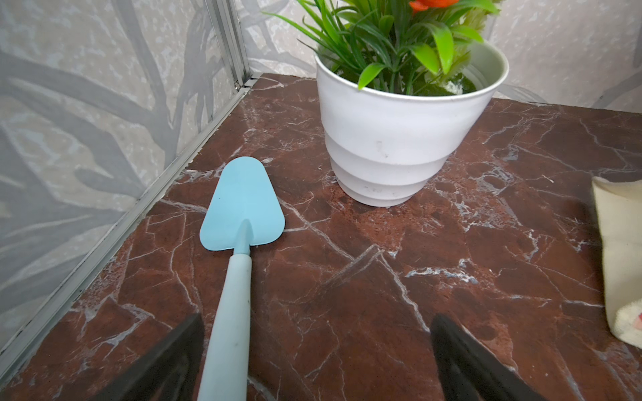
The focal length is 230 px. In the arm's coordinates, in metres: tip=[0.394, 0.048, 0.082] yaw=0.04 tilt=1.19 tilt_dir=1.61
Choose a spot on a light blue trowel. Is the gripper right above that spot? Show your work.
Light blue trowel: pixel (243, 201)
Where the gripper would land: (321, 356)
Gap right in the picture: about -0.072 m
Gap up in the picture: about 0.113 m
Picture right, in the arm's axes = (cos(yaw), sin(yaw)) = (cos(0.04), sin(0.04)) = (0.999, 0.040)
Picture up, in the arm's axes = (-sin(yaw), cos(yaw)) = (-0.040, 0.999)
Move = gap right * picture right + gap up * picture up = -0.072 * (0.999, 0.040) + 0.113 * (-0.040, 0.999) = (-0.076, 0.110) m
Goal = tip + move = (0.394, 0.048) + (-0.076, 0.110) = (0.318, 0.158) m
Length of the move = sqrt((-0.076)^2 + 0.110^2) = 0.134 m
Lined up (within 0.02 m)? 0.134 >= 0.02, so no
